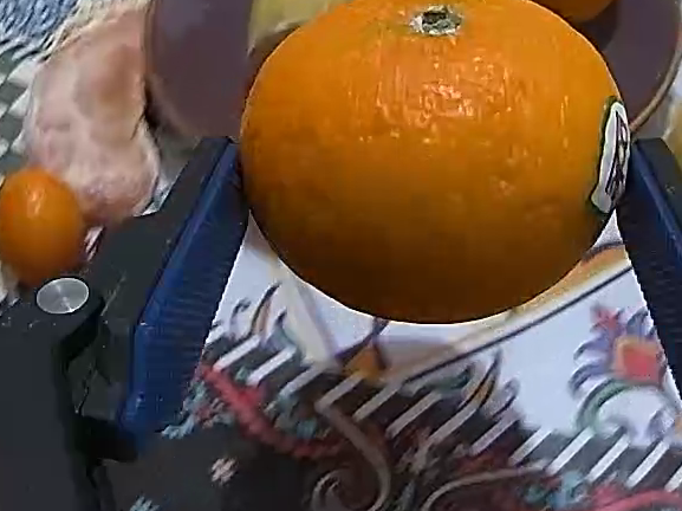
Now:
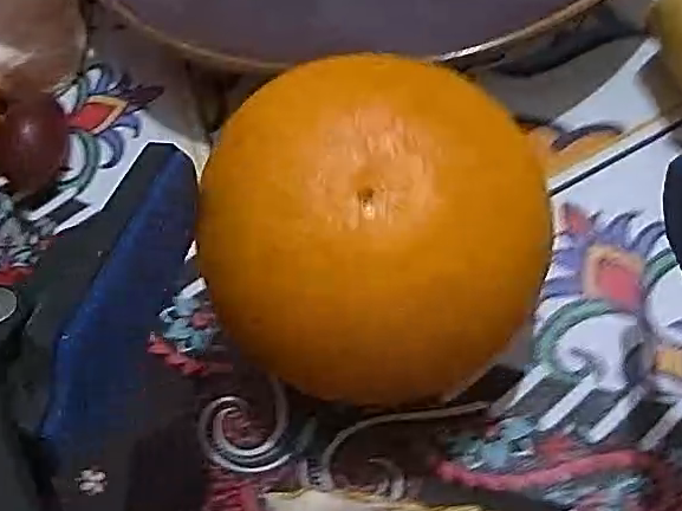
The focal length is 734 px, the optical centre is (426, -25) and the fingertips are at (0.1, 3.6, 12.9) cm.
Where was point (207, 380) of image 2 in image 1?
[316, 462]
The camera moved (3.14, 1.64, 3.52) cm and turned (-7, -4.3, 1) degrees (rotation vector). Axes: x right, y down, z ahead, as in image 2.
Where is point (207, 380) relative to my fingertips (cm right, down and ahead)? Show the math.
Same point in image 1: (316, 462)
Lens distortion: large, but it has little effect on this depth
Corrected for the turn = (316, 462) rotated by (7, 4.3, -1) degrees = (385, 340)
Disparity in x = 385 - 207 = 178 px
Pixels from centre = 385 - 426 = -41 px
Depth = (focal length * move right - pixels from centre * move ahead) / disparity = (734 * 3.14 - (-41) * 3.52) / 178 = (2304.76 - (-144.32)) / 178 = 2449.08 / 178 = 13.8 cm
Right of the camera ~ -4.8 cm
Down from the camera ~ 8.9 cm
From the fingertips = (right, down, depth) - fingertips = (-4.8, 8.9, 13.8) - (0.1, 3.6, 12.9) = (-4.9, 5.3, 0.9) cm
Between the fingers? no
